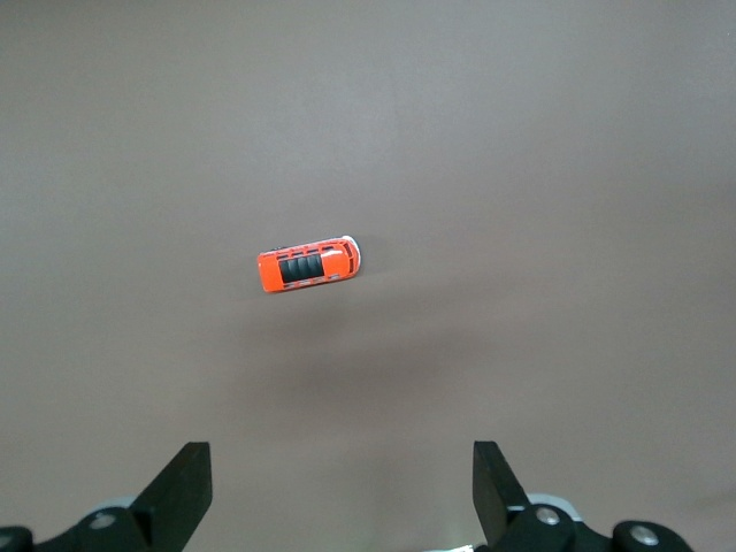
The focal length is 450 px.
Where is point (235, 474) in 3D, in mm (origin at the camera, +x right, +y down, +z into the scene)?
(-194, 275, 630)

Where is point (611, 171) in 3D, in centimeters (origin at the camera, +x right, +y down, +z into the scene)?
(30.0, -13.7, 55.4)

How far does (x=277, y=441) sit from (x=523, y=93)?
556mm

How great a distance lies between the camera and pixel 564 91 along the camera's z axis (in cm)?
53.5

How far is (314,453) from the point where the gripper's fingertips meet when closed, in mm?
500

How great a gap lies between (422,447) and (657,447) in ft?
1.103

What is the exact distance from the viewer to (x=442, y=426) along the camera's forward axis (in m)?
0.619

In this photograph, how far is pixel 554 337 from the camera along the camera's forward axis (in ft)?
1.955

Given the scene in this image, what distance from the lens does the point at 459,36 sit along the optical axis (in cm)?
52.1

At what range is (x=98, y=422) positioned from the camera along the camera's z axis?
61.2 centimetres

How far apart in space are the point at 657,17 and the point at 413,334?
18.82 inches

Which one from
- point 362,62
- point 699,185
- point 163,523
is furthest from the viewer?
point 699,185

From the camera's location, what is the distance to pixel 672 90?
0.536 meters

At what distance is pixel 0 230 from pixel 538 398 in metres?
0.737

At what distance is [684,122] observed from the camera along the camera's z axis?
544 millimetres

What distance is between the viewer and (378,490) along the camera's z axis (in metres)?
0.638

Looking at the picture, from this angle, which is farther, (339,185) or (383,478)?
(383,478)

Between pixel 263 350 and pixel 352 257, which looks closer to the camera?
pixel 352 257

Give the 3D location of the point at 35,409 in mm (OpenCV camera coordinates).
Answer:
(-463, 177, 607)

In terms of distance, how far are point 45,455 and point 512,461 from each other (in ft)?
2.162

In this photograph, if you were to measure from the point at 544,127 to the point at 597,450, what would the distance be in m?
0.452

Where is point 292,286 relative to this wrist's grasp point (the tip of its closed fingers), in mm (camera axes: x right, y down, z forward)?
(-84, -55, 372)

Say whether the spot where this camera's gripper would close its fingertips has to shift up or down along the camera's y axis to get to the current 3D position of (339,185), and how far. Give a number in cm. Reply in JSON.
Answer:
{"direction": "up", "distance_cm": 18.1}

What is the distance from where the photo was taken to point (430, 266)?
57.5cm

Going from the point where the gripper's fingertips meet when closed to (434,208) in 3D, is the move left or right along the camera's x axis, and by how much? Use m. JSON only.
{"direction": "right", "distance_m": 0.089}

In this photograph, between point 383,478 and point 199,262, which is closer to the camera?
point 199,262

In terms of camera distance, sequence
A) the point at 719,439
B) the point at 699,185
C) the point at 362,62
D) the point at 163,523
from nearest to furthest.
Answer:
the point at 163,523 → the point at 362,62 → the point at 699,185 → the point at 719,439
